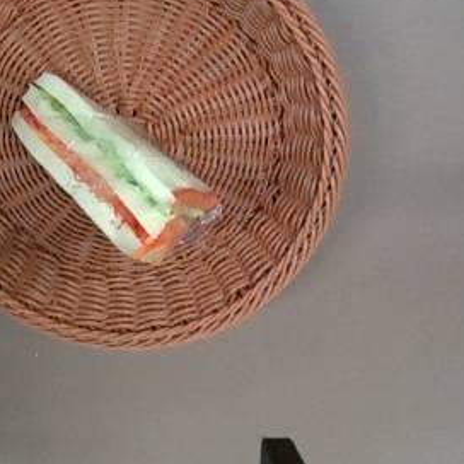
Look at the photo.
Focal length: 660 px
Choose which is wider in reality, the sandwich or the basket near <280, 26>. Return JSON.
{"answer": "basket"}

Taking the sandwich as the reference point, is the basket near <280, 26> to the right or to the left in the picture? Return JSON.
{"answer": "right"}

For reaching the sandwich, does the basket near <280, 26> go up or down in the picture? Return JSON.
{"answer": "down"}

